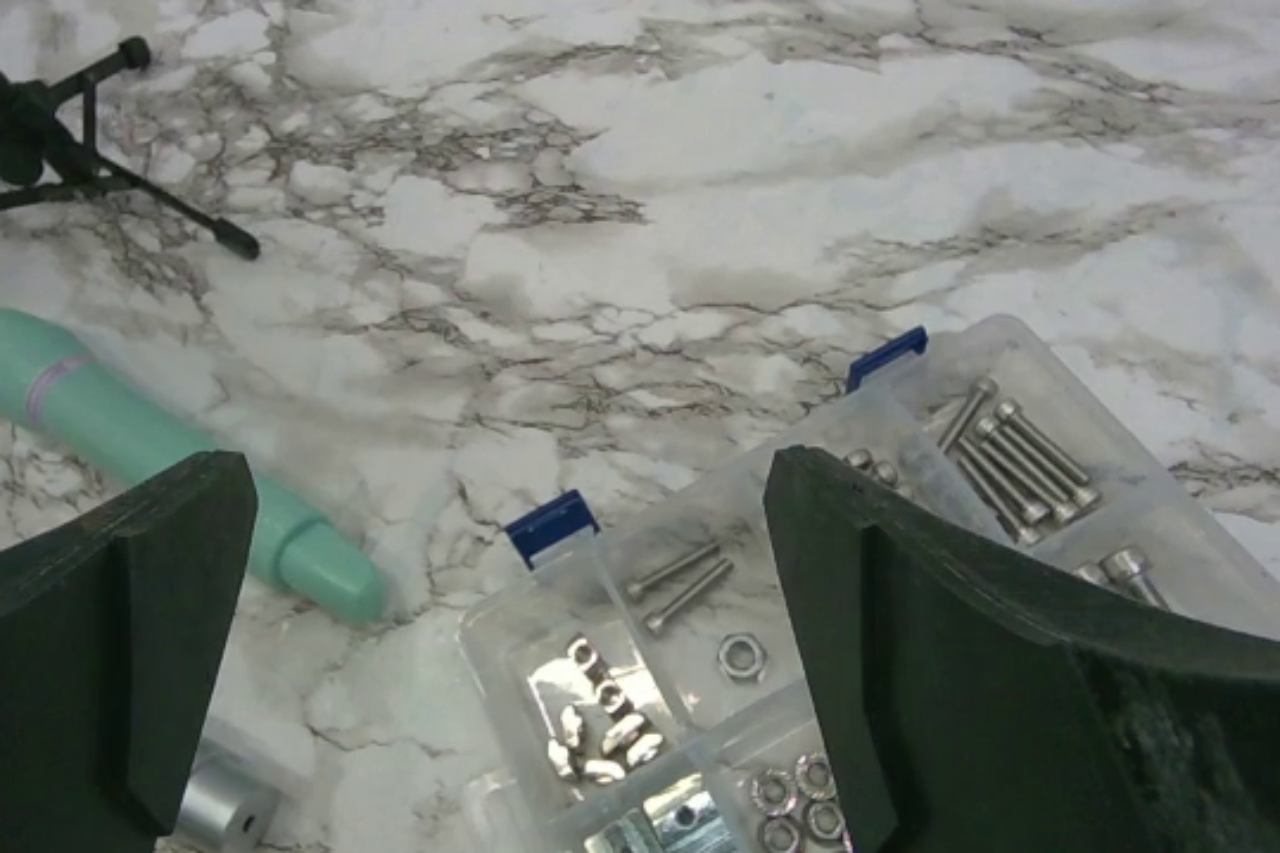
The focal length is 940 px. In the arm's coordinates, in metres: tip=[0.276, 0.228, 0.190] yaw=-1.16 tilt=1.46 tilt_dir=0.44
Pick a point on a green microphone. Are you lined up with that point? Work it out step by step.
Green microphone: pixel (20, 359)
Spot straight below the gripper: (666, 713)
Gap right in the picture: about -0.251 m
Gap up in the picture: about 0.145 m
Picture right, in the arm's axes = (cos(yaw), sin(yaw)) = (cos(-1.16), sin(-1.16)) = (0.399, -0.917)
Picture up, in the arm's axes = (-sin(yaw), cos(yaw)) = (0.917, 0.399)
Move = gap right * picture right + gap up * picture up = -0.251 * (0.399, -0.917) + 0.145 * (0.917, 0.399) = (0.033, 0.288) m
Target = tip + move = (0.276, 0.228) + (0.033, 0.288) = (0.309, 0.516) m
Distance to move = sqrt(0.033^2 + 0.288^2) = 0.290 m
Lined up (within 0.02 m)? 0.290 >= 0.02, so no
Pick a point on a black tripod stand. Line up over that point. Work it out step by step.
Black tripod stand: pixel (20, 134)
Spot straight below the gripper: (666, 713)
Gap right in the picture: about -0.265 m
Gap up in the picture: about 0.252 m
Picture right, in the arm's axes = (cos(yaw), sin(yaw)) = (cos(-1.16), sin(-1.16)) = (0.399, -0.917)
Picture up, in the arm's axes = (-sin(yaw), cos(yaw)) = (0.917, 0.399)
Move = gap right * picture right + gap up * picture up = -0.265 * (0.399, -0.917) + 0.252 * (0.917, 0.399) = (0.125, 0.344) m
Target = tip + move = (0.276, 0.228) + (0.125, 0.344) = (0.401, 0.572) m
Distance to move = sqrt(0.125^2 + 0.344^2) = 0.366 m
Already lined up (within 0.02 m)? 0.366 >= 0.02, so no
